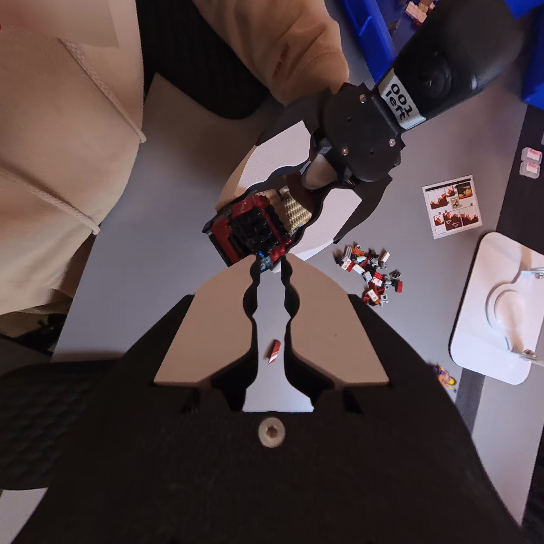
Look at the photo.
A straight line from the sticker sheet located at (x=452, y=206) to the white tray located at (x=500, y=309) would be 184 millimeters long.
A straight line from the spot at pixel (x=62, y=395) to the build located at (x=250, y=229) would be 277 millimeters long.
A straight line from the spot at pixel (x=262, y=152) to the spot at pixel (x=238, y=343) would be 146 millimeters long.
A straight line from the spot at pixel (x=248, y=80) to the spot at pixel (x=504, y=45) would be 266 millimeters long.
A straight line from the spot at pixel (x=121, y=190) to the spot at pixel (x=218, y=59) would be 198 millimeters long.
From the look of it, the white tray located at (x=500, y=309) is 367 millimeters from the camera.
The depth of the sticker sheet located at (x=452, y=206) is 365 millimeters.
